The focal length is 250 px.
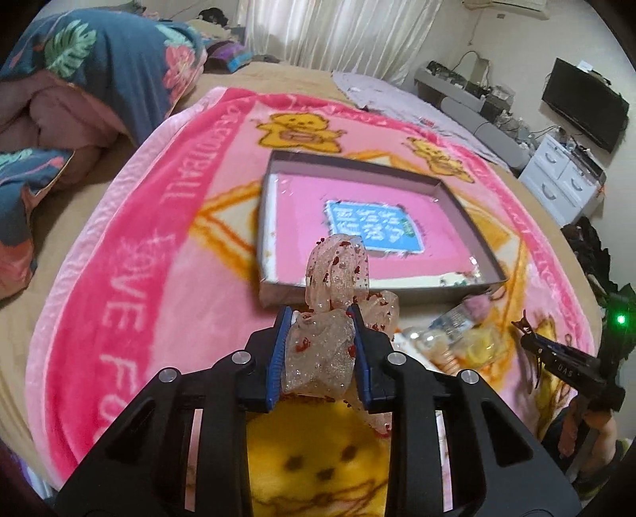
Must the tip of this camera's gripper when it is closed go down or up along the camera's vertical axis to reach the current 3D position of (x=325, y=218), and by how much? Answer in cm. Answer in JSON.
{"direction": "up", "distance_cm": 7.7}

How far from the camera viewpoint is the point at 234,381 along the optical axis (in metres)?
0.063

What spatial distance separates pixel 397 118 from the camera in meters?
0.705

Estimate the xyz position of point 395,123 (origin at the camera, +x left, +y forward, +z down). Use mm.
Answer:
(-235, 640, -393)

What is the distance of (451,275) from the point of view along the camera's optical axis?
282 mm

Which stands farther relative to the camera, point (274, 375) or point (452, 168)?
point (452, 168)

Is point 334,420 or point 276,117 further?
point 276,117

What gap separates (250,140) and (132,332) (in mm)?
367

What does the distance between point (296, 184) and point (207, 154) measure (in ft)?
0.537

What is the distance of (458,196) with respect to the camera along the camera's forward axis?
450 mm

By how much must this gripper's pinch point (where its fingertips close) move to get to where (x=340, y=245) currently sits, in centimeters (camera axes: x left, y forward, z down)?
(-1.4, 1.1, -3.9)

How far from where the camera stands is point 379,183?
0.383 meters

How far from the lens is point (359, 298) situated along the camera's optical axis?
124 mm

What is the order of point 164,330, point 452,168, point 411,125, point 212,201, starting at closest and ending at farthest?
1. point 164,330
2. point 212,201
3. point 452,168
4. point 411,125

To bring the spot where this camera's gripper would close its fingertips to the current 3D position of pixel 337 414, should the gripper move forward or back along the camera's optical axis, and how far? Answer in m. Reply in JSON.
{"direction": "forward", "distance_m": 0.024}

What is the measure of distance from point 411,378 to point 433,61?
332.9cm

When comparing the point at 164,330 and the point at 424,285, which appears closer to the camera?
the point at 164,330

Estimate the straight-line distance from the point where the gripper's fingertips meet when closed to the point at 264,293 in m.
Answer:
0.076

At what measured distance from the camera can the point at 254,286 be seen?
220 mm

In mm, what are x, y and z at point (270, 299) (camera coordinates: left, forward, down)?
(39, 199, 38)

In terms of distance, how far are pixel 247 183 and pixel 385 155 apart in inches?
12.09

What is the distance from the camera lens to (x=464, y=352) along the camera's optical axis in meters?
0.197

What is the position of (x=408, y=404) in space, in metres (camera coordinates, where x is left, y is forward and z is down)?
(-0.024, 0.053, 0.040)

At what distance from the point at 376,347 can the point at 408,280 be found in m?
0.197

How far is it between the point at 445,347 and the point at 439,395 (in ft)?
0.468

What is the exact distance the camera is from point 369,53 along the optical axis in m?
1.961

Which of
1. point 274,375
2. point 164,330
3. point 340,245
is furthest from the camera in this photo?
point 164,330
